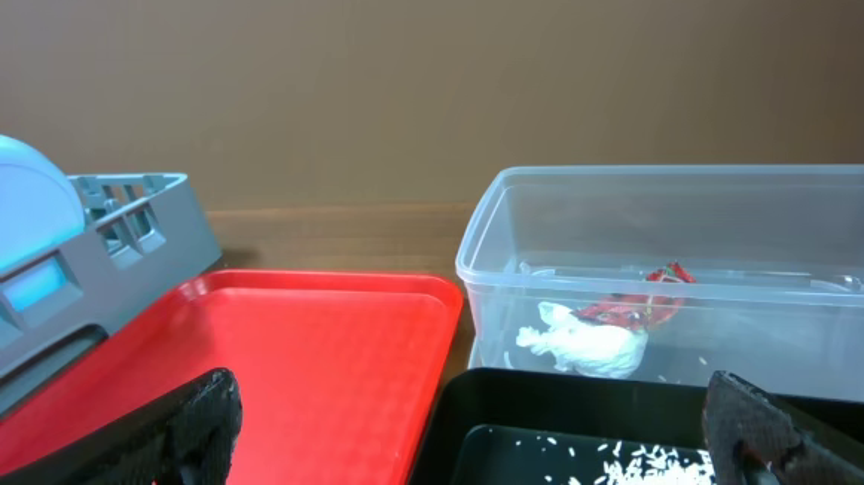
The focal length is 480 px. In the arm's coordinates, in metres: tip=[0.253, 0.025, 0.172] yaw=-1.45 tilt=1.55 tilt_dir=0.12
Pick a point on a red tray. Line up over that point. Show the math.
Red tray: pixel (332, 341)
Spot straight below the gripper: below the image
Gap right in the image ≈ -0.133 m
Gap up in the image ≈ 0.247 m
Image right, in the arm's axes = (cos(yaw), sin(yaw)) = (cos(-1.45), sin(-1.45)) = (0.121, -0.993)
Image up, in the arm's axes = (-sin(yaw), cos(yaw)) = (0.993, 0.121)
Move = gap right · image right + gap up · image up = -0.133 · (0.121, -0.993) + 0.247 · (0.993, 0.121) = (0.229, 0.162) m
Target = tip + move = (0.253, 0.025) + (0.229, 0.162) = (0.482, 0.187) m
Distance to move = √(0.229² + 0.162²) = 0.281 m
Lined up already (within 0.02 m)? 0.281 ≥ 0.02, so no
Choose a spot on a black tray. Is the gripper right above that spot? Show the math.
Black tray: pixel (646, 412)
Spot straight below the gripper: below the image
Gap right in the image ≈ 0.089 m
Gap up in the image ≈ 0.134 m
Image right, in the arm's axes = (cos(yaw), sin(yaw)) = (cos(-1.45), sin(-1.45)) = (0.121, -0.993)
Image up, in the arm's axes = (-sin(yaw), cos(yaw)) = (0.993, 0.121)
Move = gap right · image right + gap up · image up = 0.089 · (0.121, -0.993) + 0.134 · (0.993, 0.121) = (0.144, -0.072) m
Target = tip + move = (0.253, 0.025) + (0.144, -0.072) = (0.397, -0.047) m
Distance to move = √(0.144² + (-0.072)²) = 0.161 m
Lined up (within 0.02 m)? 0.161 ≥ 0.02, so no
